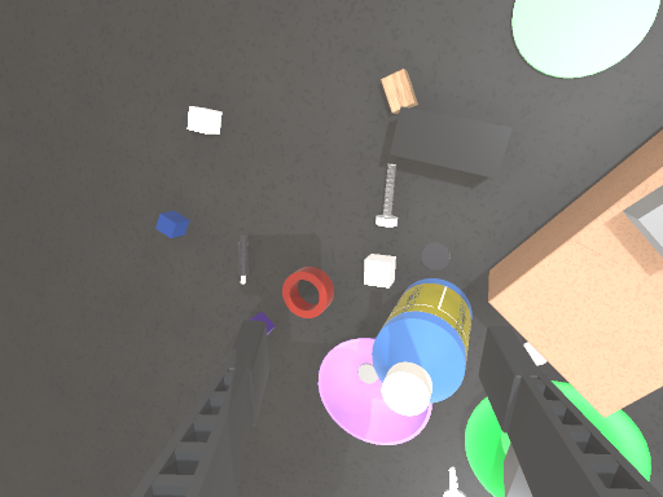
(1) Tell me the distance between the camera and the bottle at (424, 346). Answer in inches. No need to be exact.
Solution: 11
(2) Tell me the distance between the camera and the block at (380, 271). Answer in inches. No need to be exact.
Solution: 14
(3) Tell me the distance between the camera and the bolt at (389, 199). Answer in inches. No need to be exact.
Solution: 14
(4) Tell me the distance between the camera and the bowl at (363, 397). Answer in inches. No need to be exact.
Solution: 17
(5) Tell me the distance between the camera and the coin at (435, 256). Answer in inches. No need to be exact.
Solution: 14
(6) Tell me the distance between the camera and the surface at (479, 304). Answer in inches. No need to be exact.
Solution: 14
